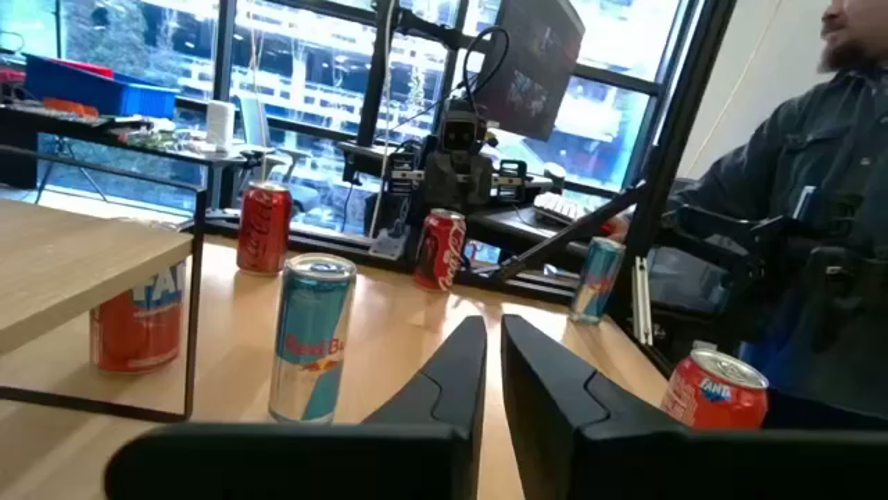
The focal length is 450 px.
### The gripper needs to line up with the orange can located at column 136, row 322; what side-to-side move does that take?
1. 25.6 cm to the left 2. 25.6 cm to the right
1. 25.6 cm to the left

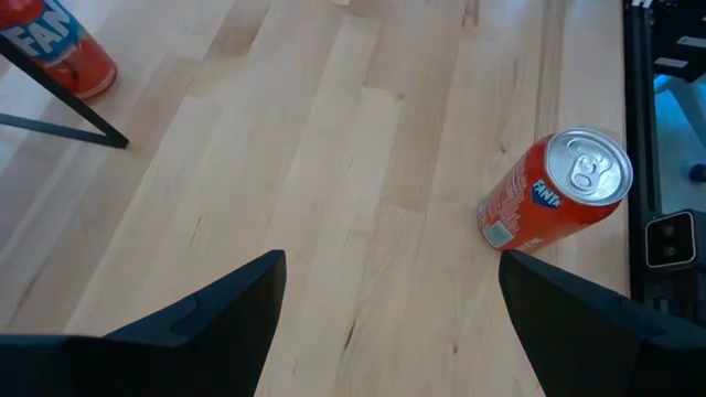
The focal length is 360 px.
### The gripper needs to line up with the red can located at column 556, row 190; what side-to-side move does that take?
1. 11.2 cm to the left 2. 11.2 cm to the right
2. 11.2 cm to the right

